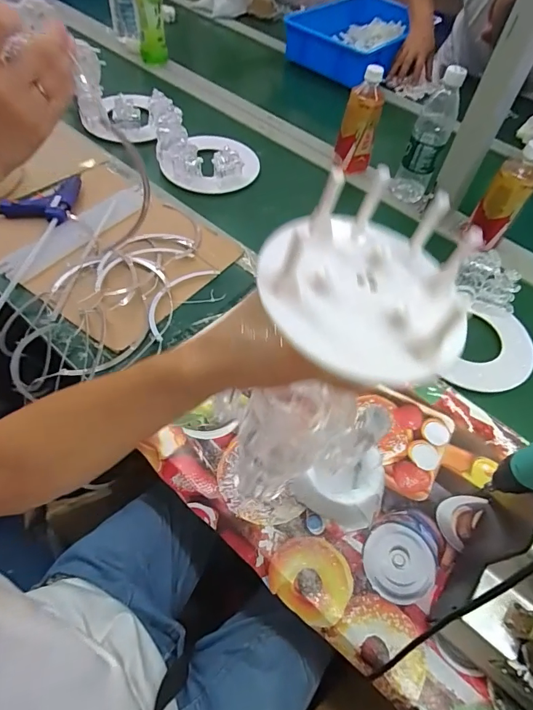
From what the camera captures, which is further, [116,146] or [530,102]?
[530,102]

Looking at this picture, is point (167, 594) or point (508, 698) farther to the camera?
point (167, 594)

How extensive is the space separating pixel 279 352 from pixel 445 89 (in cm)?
70.7

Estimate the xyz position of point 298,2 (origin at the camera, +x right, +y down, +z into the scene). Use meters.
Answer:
(0.102, -1.102, 1.347)

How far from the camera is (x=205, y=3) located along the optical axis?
1.308 m

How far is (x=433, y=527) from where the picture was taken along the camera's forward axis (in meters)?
0.485

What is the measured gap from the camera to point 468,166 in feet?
2.596

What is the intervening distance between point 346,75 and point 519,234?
0.677 m

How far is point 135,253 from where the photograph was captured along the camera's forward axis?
0.677m

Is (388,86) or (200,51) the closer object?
(388,86)

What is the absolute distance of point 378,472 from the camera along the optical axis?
18.15 inches

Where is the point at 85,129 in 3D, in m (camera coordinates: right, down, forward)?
(-0.371, -0.464, 0.889)

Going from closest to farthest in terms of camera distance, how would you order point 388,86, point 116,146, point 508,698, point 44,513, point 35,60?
1. point 35,60
2. point 508,698
3. point 44,513
4. point 116,146
5. point 388,86

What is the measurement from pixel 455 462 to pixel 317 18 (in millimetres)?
1319

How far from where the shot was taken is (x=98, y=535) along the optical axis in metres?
0.593

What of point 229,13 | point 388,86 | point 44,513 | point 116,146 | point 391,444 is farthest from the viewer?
point 229,13

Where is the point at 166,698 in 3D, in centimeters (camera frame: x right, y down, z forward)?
(-10.0, 34.4, 43.3)

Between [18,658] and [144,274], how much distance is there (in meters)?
0.493

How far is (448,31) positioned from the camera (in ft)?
4.243

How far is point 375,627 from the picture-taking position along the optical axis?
16.63 inches

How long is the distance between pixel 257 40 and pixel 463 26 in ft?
1.927

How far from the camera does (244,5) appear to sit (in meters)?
1.303

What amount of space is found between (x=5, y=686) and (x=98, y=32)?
144.8 cm
